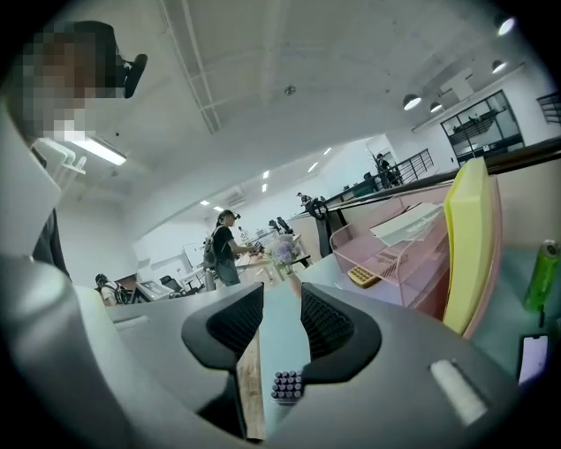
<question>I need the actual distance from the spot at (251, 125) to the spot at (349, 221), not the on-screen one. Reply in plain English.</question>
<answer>Measured in 3D, the distance from the spot at (251, 125) to the spot at (349, 221) is 2.81 metres.</answer>
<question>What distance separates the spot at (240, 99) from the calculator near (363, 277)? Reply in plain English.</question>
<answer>The vector from the spot at (240, 99) to the calculator near (363, 277) has a length of 3.24 metres.</answer>
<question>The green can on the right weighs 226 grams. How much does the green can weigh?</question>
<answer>The green can weighs 226 grams.</answer>
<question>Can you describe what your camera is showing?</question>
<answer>A wide-angle view past two dark gripper fingers shows a desk with a pink organizer, a yellow folder and a green can, in a bright white room where people are standing at other work areas.</answer>
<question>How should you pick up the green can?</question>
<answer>Grip its sides gently, keeping it upright</answer>
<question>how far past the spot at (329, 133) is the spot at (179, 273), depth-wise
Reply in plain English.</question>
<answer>Seen from the camera, the spot at (179, 273) lies further off than the spot at (329, 133) by about 0.68 metres.</answer>
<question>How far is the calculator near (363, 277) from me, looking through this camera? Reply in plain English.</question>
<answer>Along the camera's viewing axis, the calculator near (363, 277) is 0.27 metres out.</answer>
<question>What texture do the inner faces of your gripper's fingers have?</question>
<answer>Ridged, with fine grooves</answer>
